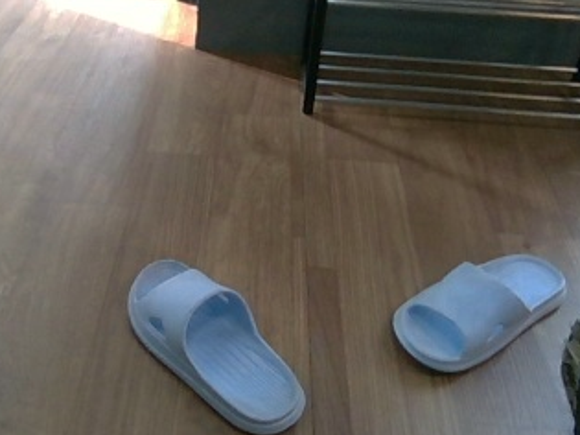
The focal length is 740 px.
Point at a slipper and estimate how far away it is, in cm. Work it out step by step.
Pixel: (196, 325)
Endpoints: (186, 382), (250, 310)
Size in pixels = √((250 - 186)² + (382 - 310)²) = 96 px
Physical size ≈ 9.7 cm
Depth = focal length · physical size / size in pixels = 740 · 9.7 / 96 = 74.8 cm
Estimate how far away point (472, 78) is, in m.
1.284
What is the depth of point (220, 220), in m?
0.942
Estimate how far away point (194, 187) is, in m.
1.006
